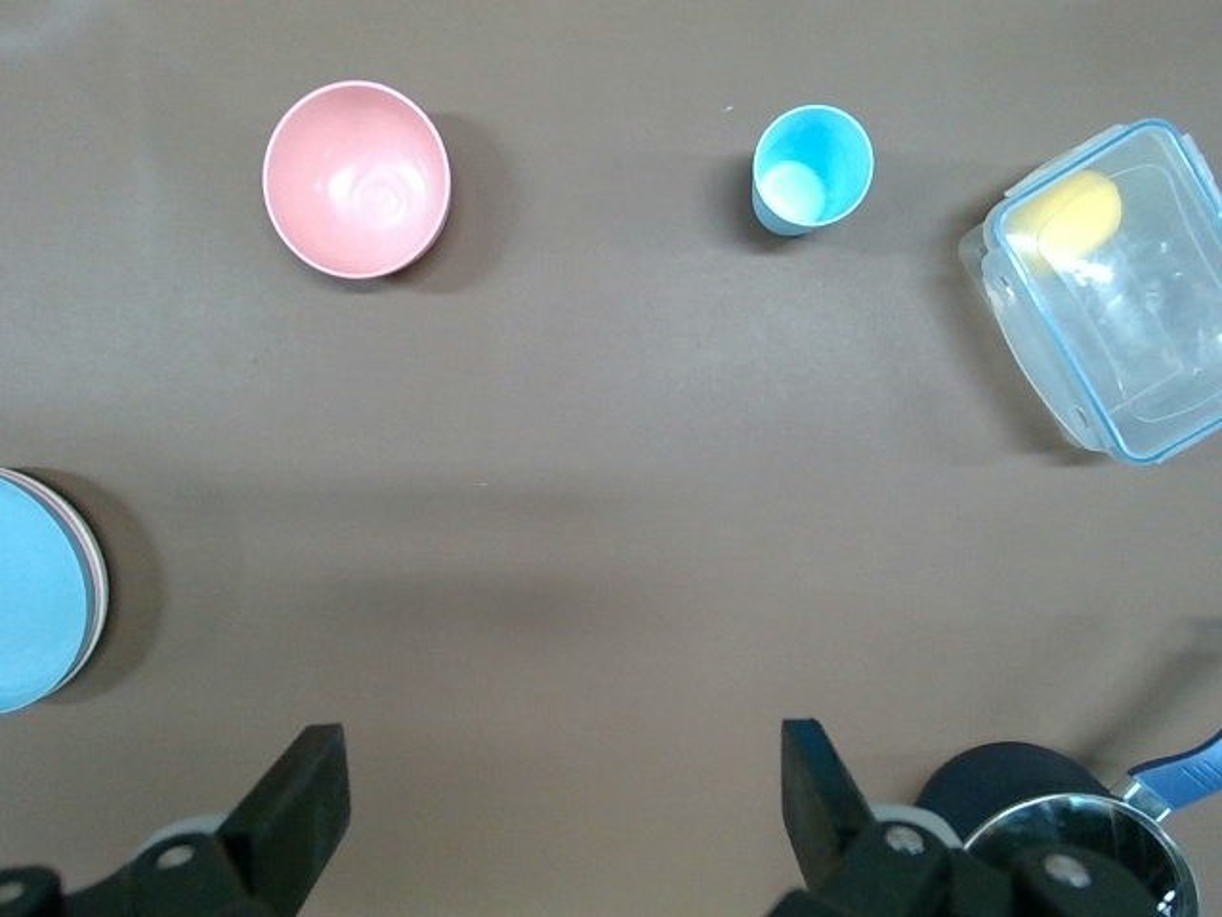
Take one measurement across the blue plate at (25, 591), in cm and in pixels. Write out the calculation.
True size ~ 16.0 cm
Opposite edges: (54, 491), (54, 692)
Size in the image = 692 - 491 = 201 px
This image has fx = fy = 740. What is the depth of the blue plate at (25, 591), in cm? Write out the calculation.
Depth = focal length * true size / size in the image = 740 * 16.0 / 201 = 58.9 cm
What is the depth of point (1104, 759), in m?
0.586
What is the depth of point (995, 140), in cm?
54.6
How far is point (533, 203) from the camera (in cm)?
56.7
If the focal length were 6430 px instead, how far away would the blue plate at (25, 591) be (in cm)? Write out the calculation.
Depth = focal length * true size / size in the image = 6430 * 16.0 / 201 = 511.8 cm
